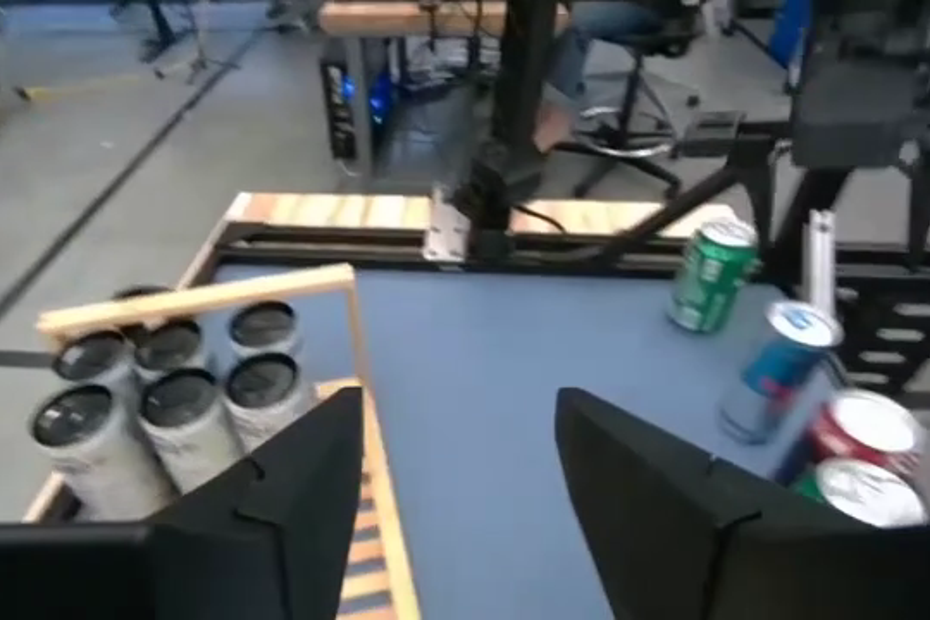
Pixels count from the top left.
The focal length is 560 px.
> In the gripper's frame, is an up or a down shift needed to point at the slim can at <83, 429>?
down
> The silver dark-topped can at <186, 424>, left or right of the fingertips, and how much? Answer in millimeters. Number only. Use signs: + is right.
-159
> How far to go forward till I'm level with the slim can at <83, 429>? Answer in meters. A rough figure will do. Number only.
0.22
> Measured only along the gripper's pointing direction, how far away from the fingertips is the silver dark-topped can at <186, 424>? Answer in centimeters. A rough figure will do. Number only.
23
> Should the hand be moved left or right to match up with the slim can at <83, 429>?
left
